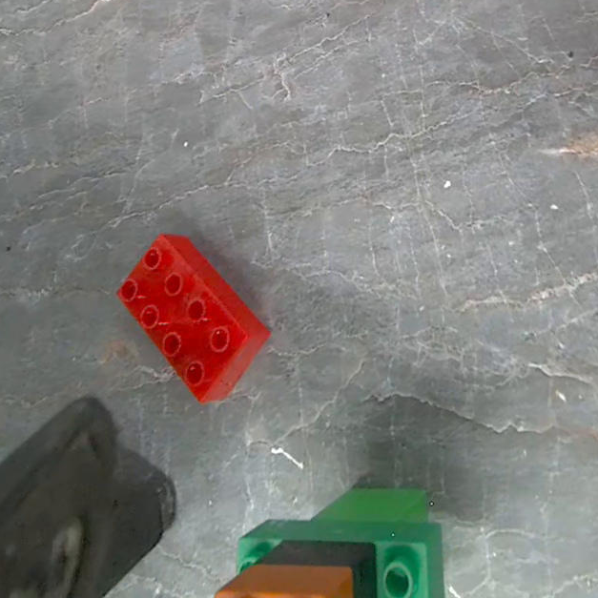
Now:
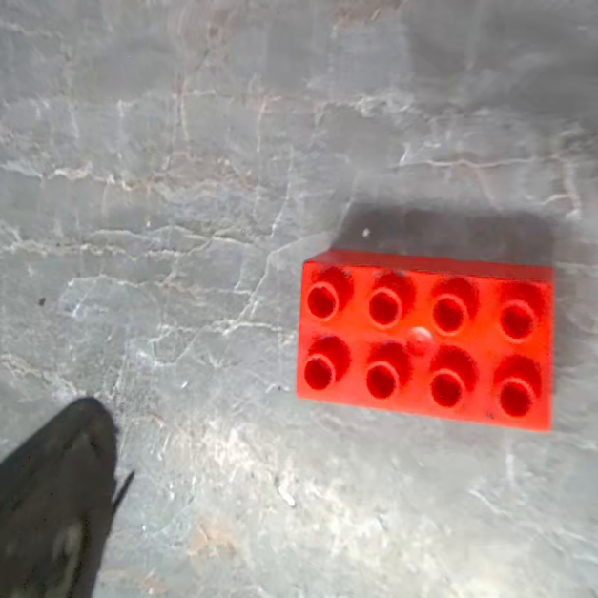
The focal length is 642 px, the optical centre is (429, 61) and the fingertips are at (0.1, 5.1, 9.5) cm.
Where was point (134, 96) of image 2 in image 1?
[57, 115]
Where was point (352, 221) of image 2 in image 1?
[179, 140]
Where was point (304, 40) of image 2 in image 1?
[146, 56]
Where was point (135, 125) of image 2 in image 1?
[58, 130]
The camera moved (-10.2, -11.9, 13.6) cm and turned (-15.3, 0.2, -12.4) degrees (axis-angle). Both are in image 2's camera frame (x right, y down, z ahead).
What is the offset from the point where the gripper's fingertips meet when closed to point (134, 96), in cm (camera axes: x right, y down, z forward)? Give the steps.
Same point in image 1: (57, 115)
Lens distortion: small
With the camera's turn undone = (57, 115) rotated by (15.3, -0.2, 12.4) degrees = (59, -142)
Disparity in y = -142 − 96 = -238 px
Pixels from centre = -142 − 61 = -203 px
Depth = (focal length × move down − pixels from centre × move ahead) ÷ disparity = (642 × (-11.9) − (-203) × 13.6) ÷ (-238) = (-7639.8 − (-2760.8)) ÷ (-238) = -4879 ÷ (-238) = 20.5 cm
Right of the camera = (x − centre x) × depth ÷ focal length = (134 − 429) × 20.5 ÷ 642 = -9.4 cm
Down from the camera = (y − centre y) × depth ÷ focal length = (96 − 61) × 20.5 ÷ 642 = 1.1 cm
Offset = (right, down, depth) − fingertips = (-9.4, 1.1, 20.5) − (0.1, 5.1, 9.5) = (-9.5, -4.0, 11.0) cm
Would closing now pinch that exact spot? no
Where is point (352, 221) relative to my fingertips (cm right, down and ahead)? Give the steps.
Same point in image 1: (179, 140)
Lens distortion: small
With the camera's turn undone = (179, 140) rotated by (15.3, -0.2, 12.4) degrees = (180, -88)
Disparity in y = -88 − 221 = -309 px
Pixels from centre = -88 − 61 = -149 px
Depth = (focal length × move down − pixels from centre × move ahead) ÷ disparity = (642 × (-11.9) − (-149) × 13.6) ÷ (-309) = (-7639.8 − (-2026.4)) ÷ (-309) = -5613.4 ÷ (-309) = 18.2 cm
Right of the camera ≈ -2.2 cm
Down from the camera ≈ 4.2 cm
Offset = (right, down, depth) − fingertips = (-2.2, 4.2, 18.2) − (0.1, 5.1, 9.5) = (-2.3, -0.9, 8.7) cm
Would closing now pinch that exact spot? no
